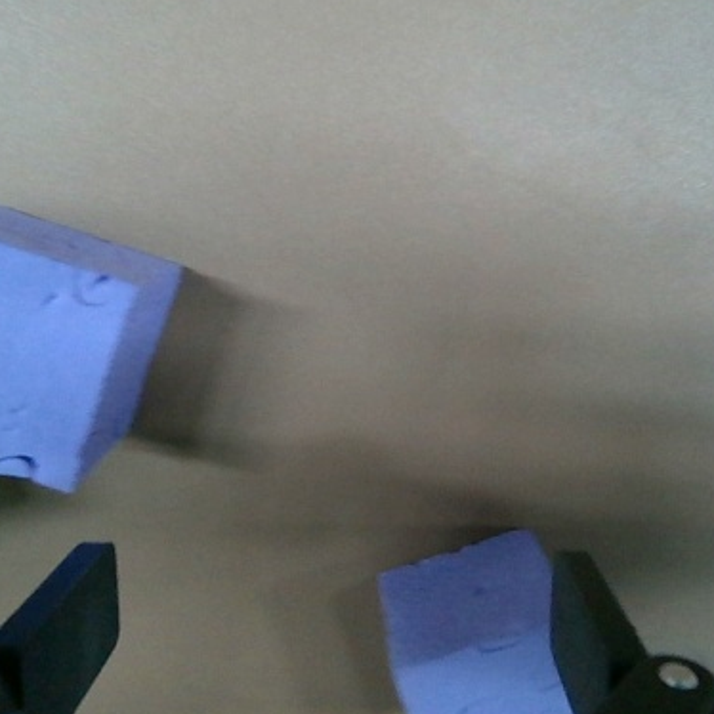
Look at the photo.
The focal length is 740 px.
- After a quarter turn to the left, which edge would the purple block near 18,323 be closer to, the bottom or top?
= bottom
- If the purple block near 18,323 switched sides relative to the gripper, would it end up on the camera's left?
= no
